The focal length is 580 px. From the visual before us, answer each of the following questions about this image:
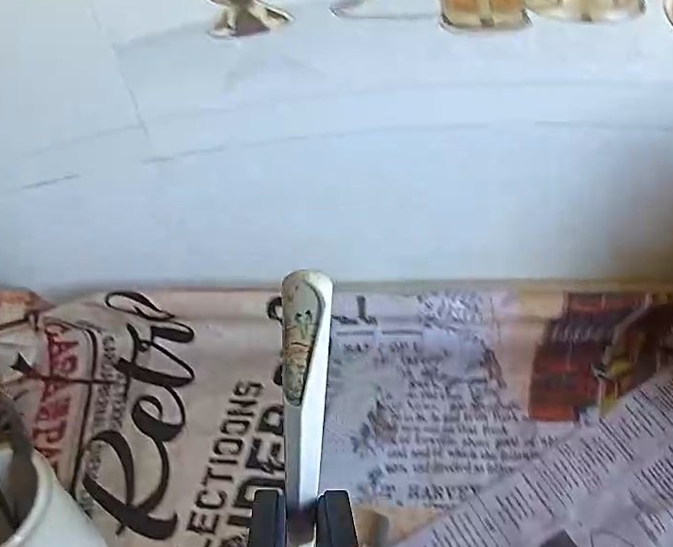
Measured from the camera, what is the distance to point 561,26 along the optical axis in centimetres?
31.6

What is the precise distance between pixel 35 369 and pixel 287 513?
1.636 ft

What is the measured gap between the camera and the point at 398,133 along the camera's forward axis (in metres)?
0.381

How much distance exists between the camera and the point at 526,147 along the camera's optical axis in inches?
14.55

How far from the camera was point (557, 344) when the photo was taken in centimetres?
43.4

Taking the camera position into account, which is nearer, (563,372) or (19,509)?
(19,509)

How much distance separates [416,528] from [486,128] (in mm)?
258

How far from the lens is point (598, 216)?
15.28 inches

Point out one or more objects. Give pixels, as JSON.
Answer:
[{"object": "white patterned chopstick", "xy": [308, 366]}]

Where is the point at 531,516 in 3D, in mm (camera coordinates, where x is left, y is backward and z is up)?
(-123, -323, -144)

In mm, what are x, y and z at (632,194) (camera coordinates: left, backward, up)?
(-207, -372, 62)

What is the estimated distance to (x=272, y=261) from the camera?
0.462m

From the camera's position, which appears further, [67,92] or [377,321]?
[377,321]

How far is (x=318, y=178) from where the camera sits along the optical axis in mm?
412

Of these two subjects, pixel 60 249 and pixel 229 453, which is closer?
pixel 229 453

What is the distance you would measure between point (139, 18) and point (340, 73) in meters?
0.138

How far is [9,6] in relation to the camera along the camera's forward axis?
0.346m

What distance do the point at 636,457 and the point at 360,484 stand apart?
190mm
